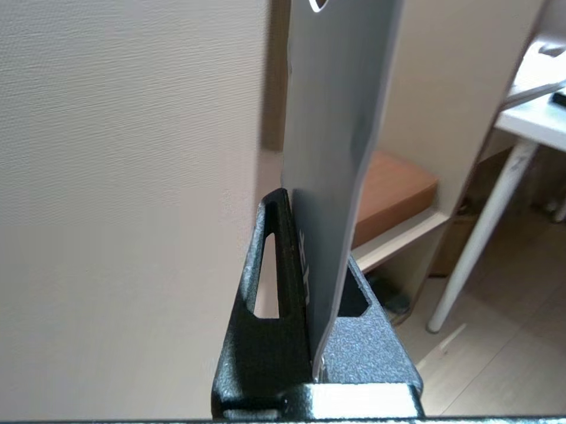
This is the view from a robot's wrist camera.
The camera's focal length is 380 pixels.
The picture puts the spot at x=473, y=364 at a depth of 1173 millimetres.
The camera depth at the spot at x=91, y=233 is 239 millimetres.
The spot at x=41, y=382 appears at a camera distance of 265 millimetres.
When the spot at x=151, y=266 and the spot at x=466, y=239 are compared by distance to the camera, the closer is the spot at x=151, y=266.
